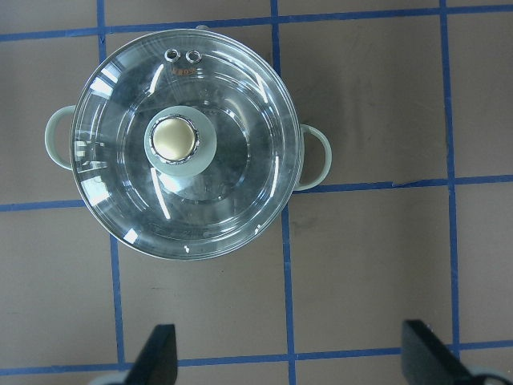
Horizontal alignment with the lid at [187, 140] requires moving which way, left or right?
left
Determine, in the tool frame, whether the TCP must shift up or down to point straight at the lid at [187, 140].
up
